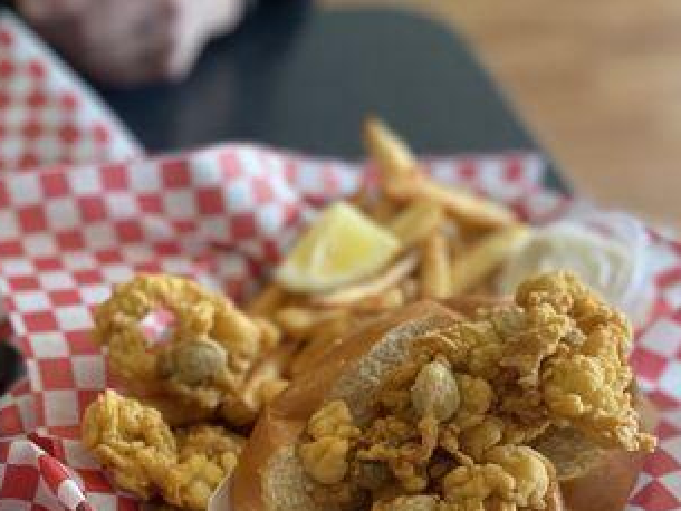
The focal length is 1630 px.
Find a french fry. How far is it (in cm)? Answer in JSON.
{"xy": [452, 201], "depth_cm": 68.3}
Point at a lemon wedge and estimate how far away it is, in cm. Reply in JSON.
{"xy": [338, 251], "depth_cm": 66.7}
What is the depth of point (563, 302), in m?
0.520
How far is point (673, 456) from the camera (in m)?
0.581
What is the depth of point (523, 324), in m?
0.518
